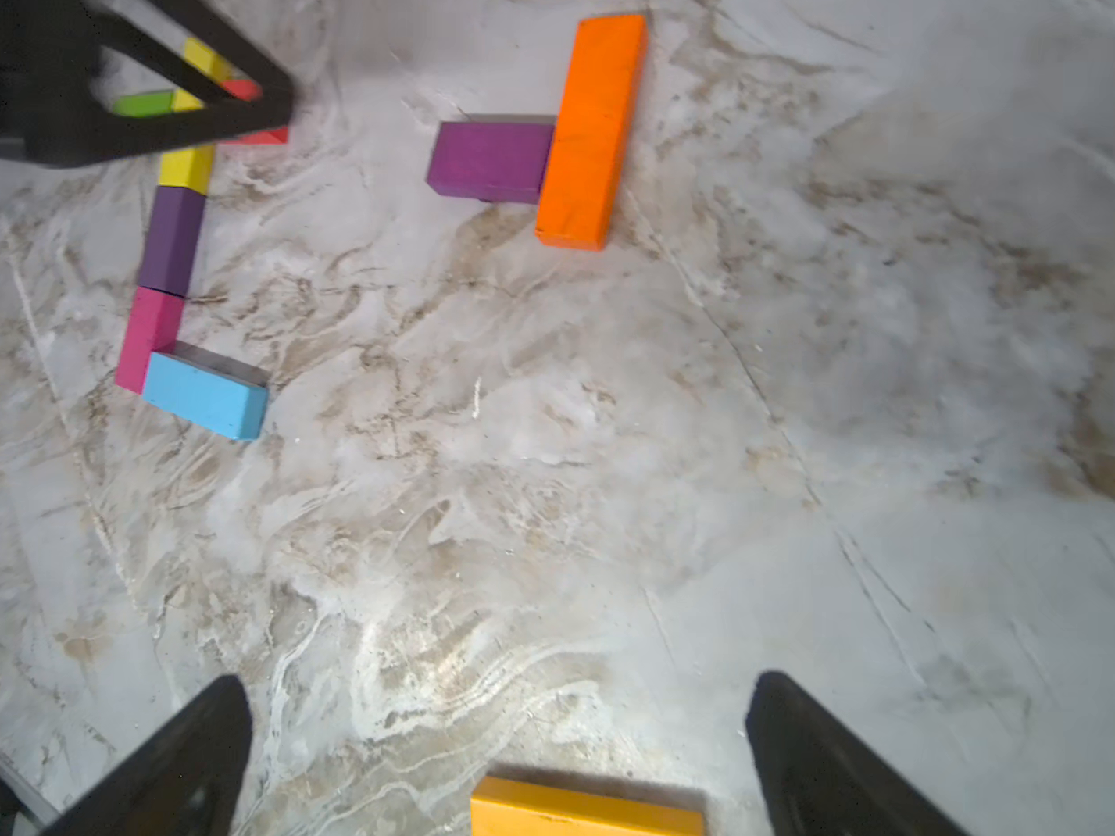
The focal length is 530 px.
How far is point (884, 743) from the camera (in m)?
0.176
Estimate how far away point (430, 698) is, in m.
0.243
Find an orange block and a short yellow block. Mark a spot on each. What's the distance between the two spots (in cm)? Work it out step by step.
Orange block: at (584, 169), depth ≈ 21.8 cm
Short yellow block: at (541, 830), depth ≈ 20.2 cm
Gap in the image plane ≈ 24.4 cm
Depth gap = 21.8 − 20.2 = 1.6 cm
Total distance = √(gap in the image plane² + depth gap²) = √(24.4² + 1.6²) = 24.5 cm
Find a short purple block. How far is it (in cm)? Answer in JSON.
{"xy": [490, 159], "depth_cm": 23.6}
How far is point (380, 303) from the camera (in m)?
0.271
